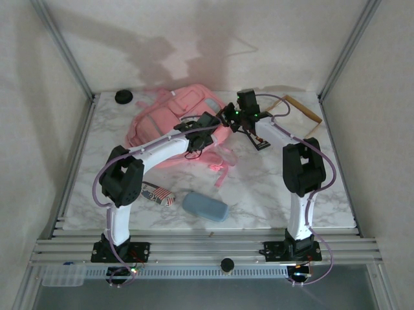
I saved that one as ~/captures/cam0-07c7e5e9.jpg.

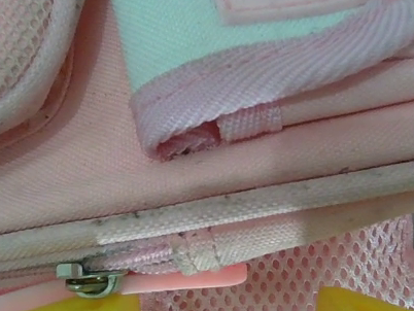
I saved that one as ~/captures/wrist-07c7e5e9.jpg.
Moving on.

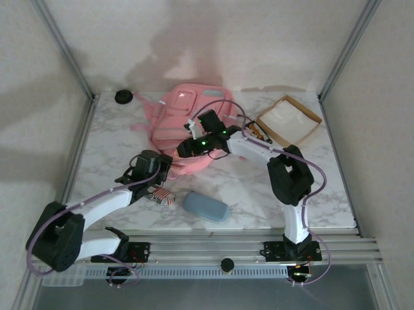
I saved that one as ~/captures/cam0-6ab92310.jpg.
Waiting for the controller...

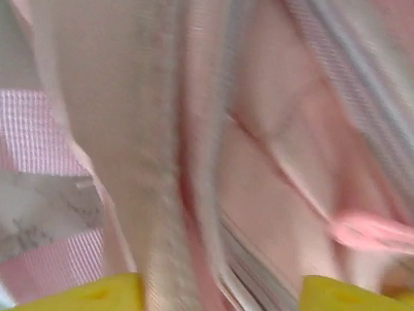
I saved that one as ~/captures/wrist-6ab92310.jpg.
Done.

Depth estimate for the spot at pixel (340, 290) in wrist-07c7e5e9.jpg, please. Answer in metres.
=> 0.082 m.
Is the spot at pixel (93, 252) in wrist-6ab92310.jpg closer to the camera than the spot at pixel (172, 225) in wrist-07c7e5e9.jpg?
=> No.
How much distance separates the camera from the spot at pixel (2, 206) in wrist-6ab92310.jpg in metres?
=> 0.135 m.
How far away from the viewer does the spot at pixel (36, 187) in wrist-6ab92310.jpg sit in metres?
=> 0.143 m.
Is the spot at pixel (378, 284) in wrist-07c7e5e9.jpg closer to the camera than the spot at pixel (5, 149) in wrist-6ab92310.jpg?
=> Yes.
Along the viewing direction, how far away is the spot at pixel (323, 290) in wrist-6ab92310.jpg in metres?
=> 0.080 m.
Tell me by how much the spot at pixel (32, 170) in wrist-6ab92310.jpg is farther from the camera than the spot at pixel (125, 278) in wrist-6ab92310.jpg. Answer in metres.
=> 0.049 m.
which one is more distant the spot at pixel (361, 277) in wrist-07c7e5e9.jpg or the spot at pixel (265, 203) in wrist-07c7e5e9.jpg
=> The spot at pixel (361, 277) in wrist-07c7e5e9.jpg.
